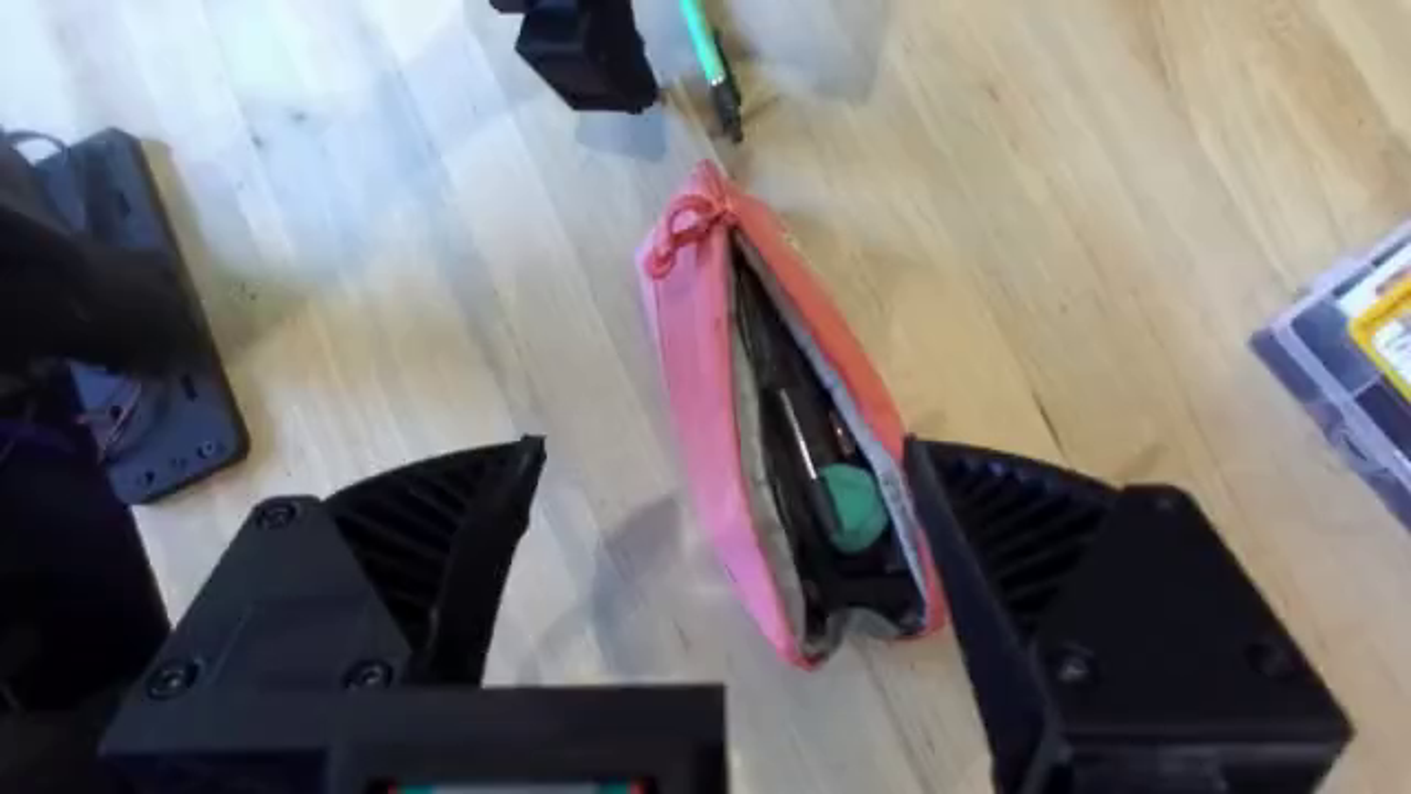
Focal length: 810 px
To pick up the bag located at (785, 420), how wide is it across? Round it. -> Maybe 9 cm.
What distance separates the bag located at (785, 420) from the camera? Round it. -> The bag located at (785, 420) sits about 37 cm away.
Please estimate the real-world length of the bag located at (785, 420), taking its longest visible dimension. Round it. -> around 21 cm
